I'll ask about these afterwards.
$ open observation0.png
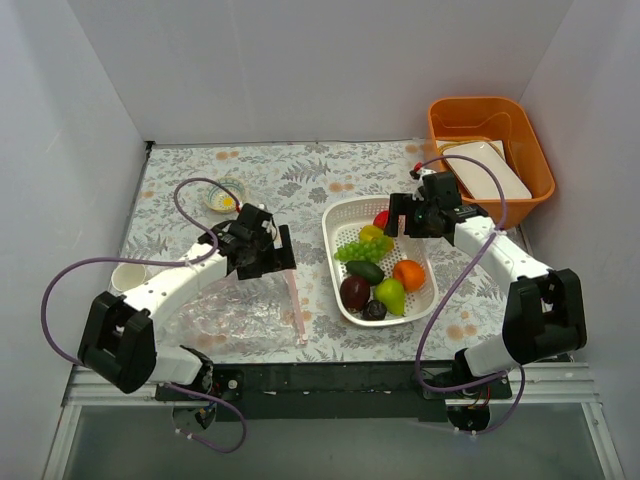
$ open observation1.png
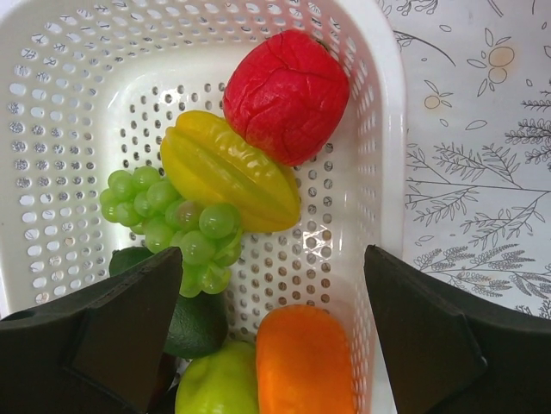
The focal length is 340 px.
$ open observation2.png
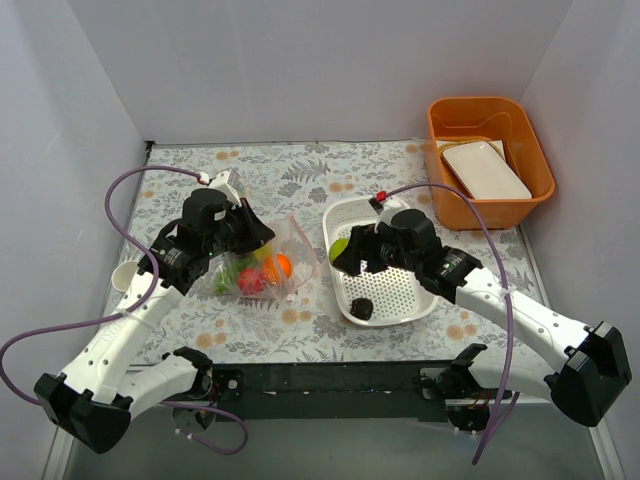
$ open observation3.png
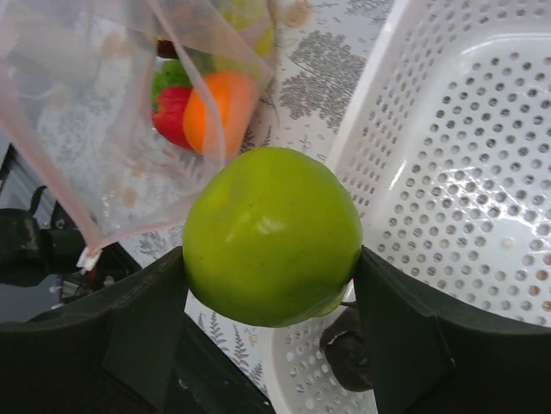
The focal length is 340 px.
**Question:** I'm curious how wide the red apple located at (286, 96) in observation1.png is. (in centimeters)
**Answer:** 5.9 cm

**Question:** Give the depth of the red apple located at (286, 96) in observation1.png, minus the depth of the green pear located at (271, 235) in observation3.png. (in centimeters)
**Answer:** 5.3 cm

